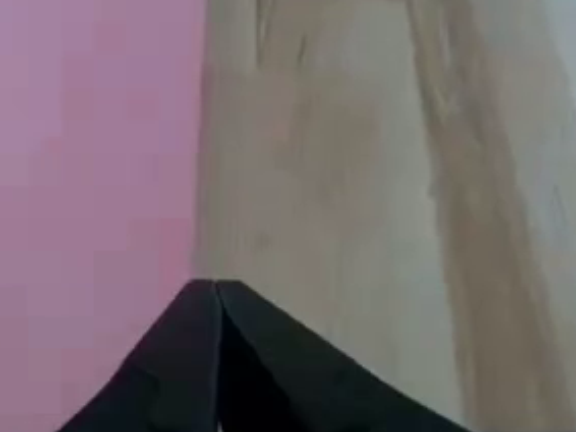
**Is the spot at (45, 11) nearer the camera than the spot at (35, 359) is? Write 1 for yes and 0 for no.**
0

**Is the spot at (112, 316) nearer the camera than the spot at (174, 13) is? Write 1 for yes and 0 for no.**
1

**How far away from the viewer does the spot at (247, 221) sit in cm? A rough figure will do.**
15 centimeters.

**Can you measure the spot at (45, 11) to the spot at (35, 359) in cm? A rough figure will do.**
9 centimeters.

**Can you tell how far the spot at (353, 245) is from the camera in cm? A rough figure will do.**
16 centimeters.

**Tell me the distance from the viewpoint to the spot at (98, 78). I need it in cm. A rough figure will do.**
16 centimeters.

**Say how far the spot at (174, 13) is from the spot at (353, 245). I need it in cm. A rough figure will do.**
8 centimeters.

